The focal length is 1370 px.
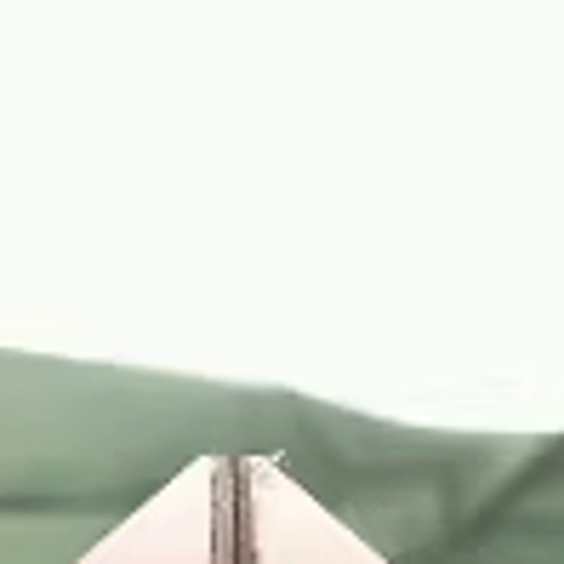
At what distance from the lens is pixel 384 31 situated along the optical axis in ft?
1.937

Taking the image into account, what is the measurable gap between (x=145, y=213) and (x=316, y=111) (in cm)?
10.1

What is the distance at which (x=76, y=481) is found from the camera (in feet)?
1.544

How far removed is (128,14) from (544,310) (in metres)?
0.294

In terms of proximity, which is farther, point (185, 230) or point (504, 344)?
point (504, 344)

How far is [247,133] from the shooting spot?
1.748 feet

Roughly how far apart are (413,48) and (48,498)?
0.265 m

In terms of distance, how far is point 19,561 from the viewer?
0.450m

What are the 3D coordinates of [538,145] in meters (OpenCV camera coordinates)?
(0.126, -0.068, 0.679)

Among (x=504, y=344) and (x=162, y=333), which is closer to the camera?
(x=162, y=333)

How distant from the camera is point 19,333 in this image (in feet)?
1.503

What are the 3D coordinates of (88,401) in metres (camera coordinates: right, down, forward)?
(-0.067, 0.042, 0.476)

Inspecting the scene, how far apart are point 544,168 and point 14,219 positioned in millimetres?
318

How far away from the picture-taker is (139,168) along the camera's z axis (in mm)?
495

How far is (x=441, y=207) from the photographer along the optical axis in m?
0.624

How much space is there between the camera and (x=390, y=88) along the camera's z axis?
59.5cm

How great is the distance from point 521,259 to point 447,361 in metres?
0.075

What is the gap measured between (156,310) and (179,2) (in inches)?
4.47

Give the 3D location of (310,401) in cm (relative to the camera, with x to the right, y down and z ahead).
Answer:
(1.2, 4.9, 56.0)

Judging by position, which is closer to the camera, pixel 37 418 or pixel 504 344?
pixel 37 418

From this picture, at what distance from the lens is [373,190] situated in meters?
0.589
